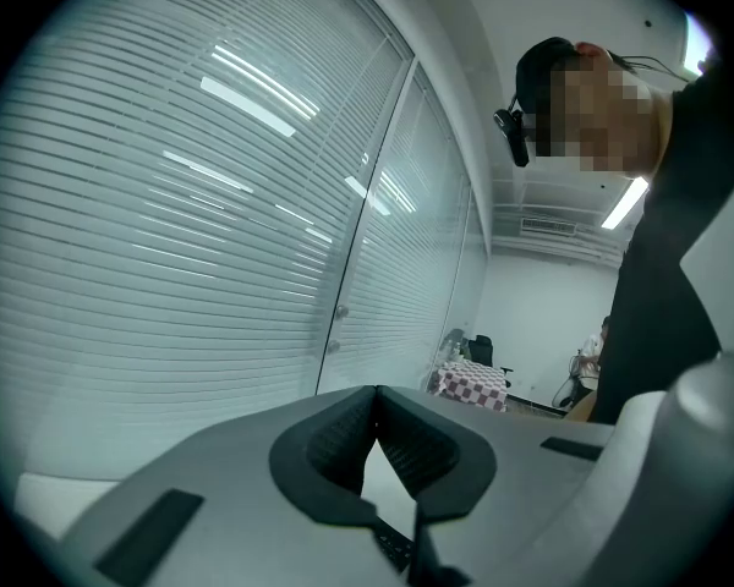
> I need to know: is the spot at 538,281 nearer the camera than the spot at 286,325 is?
no
> Find the distance between the spot at 263,268 and the spot at 502,155. (in inches)
129.1 in
> Measure how much further back the spot at 388,209 is relative to the spot at 263,268. (in inches)
11.1 in
> Depth estimate for the spot at 502,155, please. (in inches)
75.4 in
> Find the distance between the spot at 351,168 and the camera. (in inches)
18.3 in
> For this image, determine the depth of the spot at 423,362. (in inches)
50.7 in
> what is distance between the spot at 538,281 and the spot at 286,325
(in inches)
173.5 in
